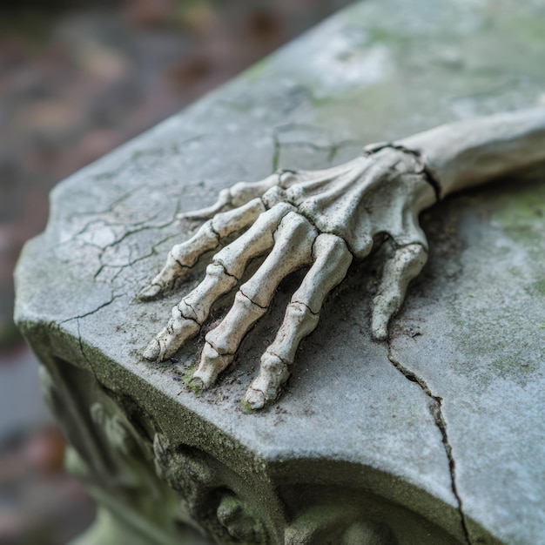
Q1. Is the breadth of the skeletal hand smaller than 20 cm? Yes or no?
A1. Yes

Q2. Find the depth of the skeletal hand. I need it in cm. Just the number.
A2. 46.4

